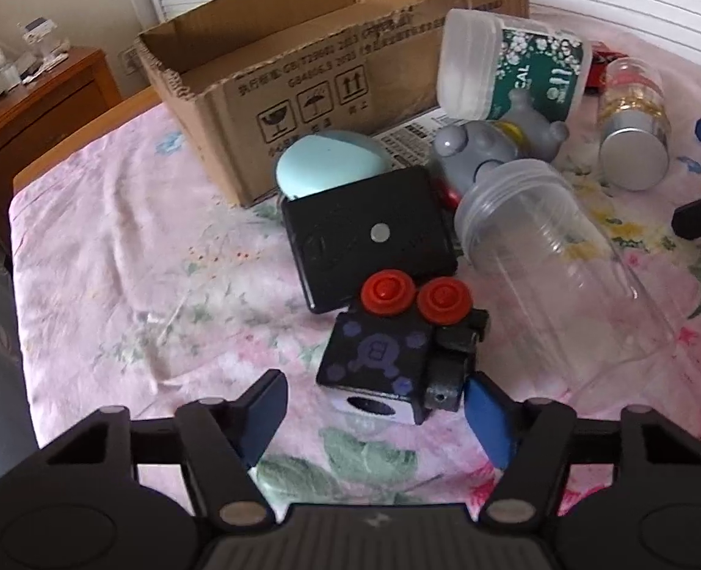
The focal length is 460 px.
Q1. Which is closer to the camera if you compare point (617, 117) and point (32, 118)?
A1. point (617, 117)

Q2. If I'm looking through this camera, how far away is point (604, 187) in centimetres? Leave out the unit.
A2. 21.8

Q3. Checking: how far is point (76, 410) from my camera right now in centimetres? Leave out the unit.
A3. 18.9

Q4. please estimate depth for point (418, 262)
I need it in centimetres. Leave out the unit.
A4. 19.2

Q5. How far back from the lens is point (450, 154) in centimetres? Leave out the unit.
A5. 20.2

Q6. In this picture, how far from the camera is point (656, 205) in centimetres? Leave out the unit.
A6. 20.4

